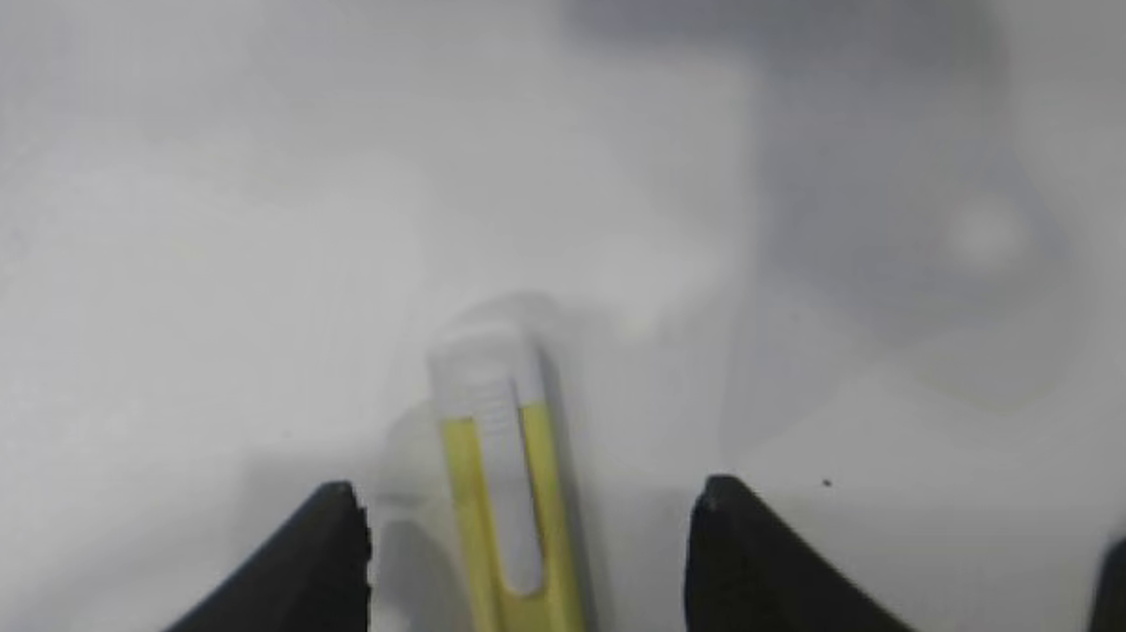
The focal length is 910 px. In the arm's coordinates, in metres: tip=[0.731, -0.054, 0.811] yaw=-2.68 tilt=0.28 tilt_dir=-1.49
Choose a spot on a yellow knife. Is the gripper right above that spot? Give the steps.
Yellow knife: pixel (526, 593)
Where the gripper would land: (517, 487)
Offset right in the image ~ 0.002 m
Offset up in the image ~ -0.014 m
Image right, in the arm's axes = (cos(yaw), sin(yaw)) = (cos(-2.68), sin(-2.68)) = (-0.895, -0.445)
Image up, in the arm's axes = (-sin(yaw), cos(yaw)) = (0.445, -0.895)
Move = offset right * image right + offset up * image up = 0.002 * (-0.895, -0.445) + (-0.014) * (0.445, -0.895) = (-0.008, 0.012) m
Target = tip + move = (0.731, -0.054) + (-0.008, 0.012) = (0.723, -0.042) m
Distance to move = sqrt((-0.008)**2 + 0.012**2) = 0.014 m
Lined up (within 0.02 m)? 0.014 < 0.02, so yes
